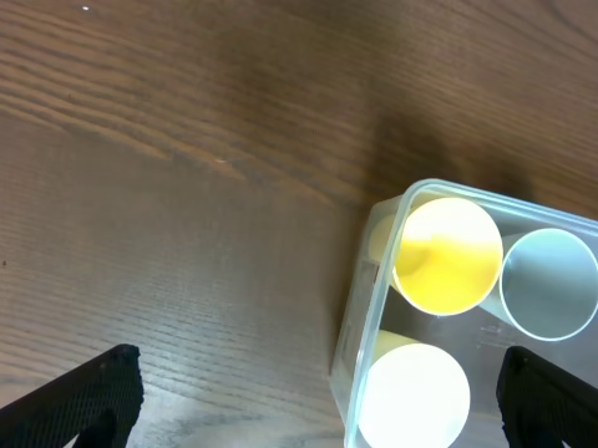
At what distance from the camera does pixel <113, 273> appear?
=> 312mm.
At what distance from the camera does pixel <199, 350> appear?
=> 322mm.
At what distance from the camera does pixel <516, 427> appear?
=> 81mm.
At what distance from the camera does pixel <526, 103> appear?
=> 361mm.
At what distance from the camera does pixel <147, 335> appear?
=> 316mm.
